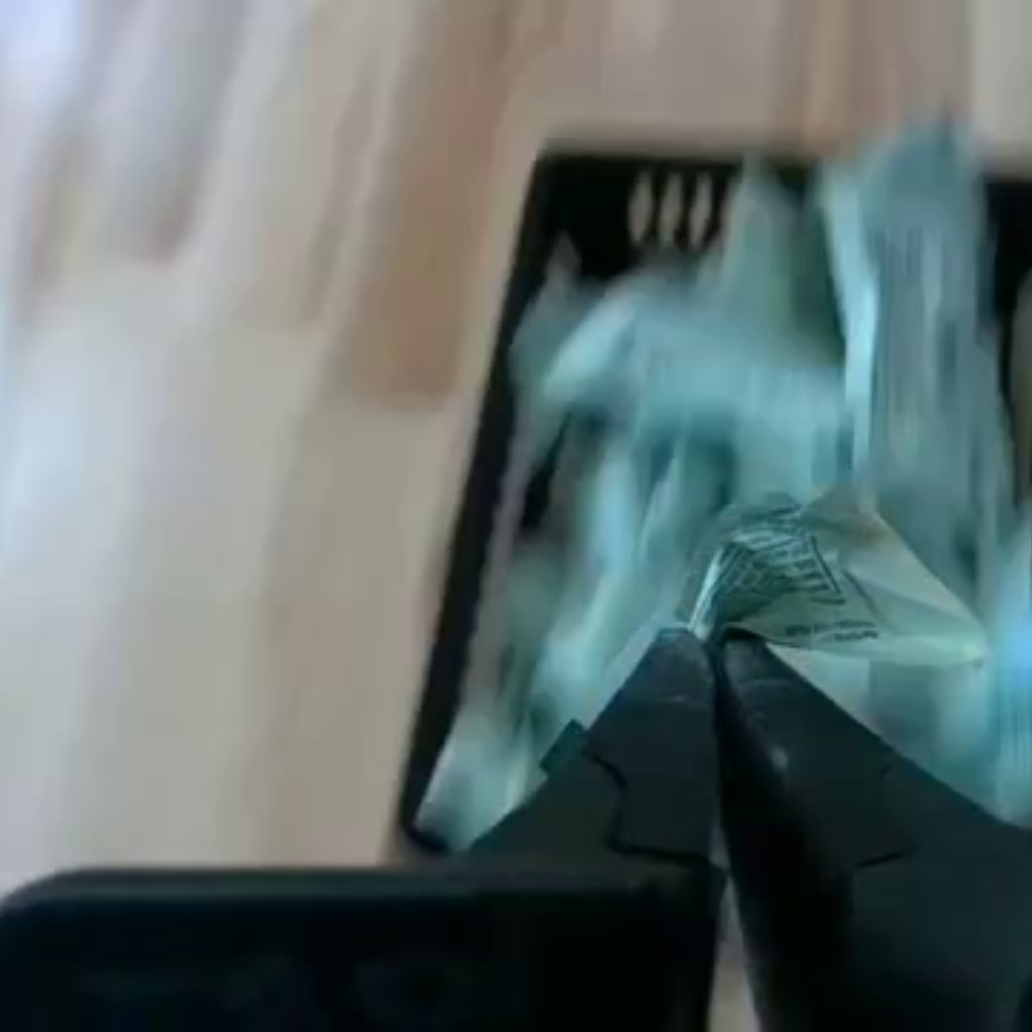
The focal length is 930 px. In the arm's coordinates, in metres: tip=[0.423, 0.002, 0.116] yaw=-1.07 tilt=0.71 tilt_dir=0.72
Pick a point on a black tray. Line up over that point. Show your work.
Black tray: at (586, 190)
Going straight down, the gripper lands at: (772, 768)
Gap right in the picture: about -0.032 m
Gap up in the picture: about 0.122 m
Picture right, in the arm's axes = (cos(yaw), sin(yaw)) = (cos(-1.07), sin(-1.07)) = (0.480, -0.877)
Picture up, in the arm's axes = (-sin(yaw), cos(yaw)) = (0.877, 0.480)
Move = gap right * picture right + gap up * picture up = -0.032 * (0.480, -0.877) + 0.122 * (0.877, 0.480) = (0.092, 0.087) m
Target = tip + move = (0.423, 0.002) + (0.092, 0.087) = (0.515, 0.089) m
Length of the move = sqrt(0.092^2 + 0.087^2) = 0.127 m
Already lined up (within 0.02 m)? 0.127 >= 0.02, so no
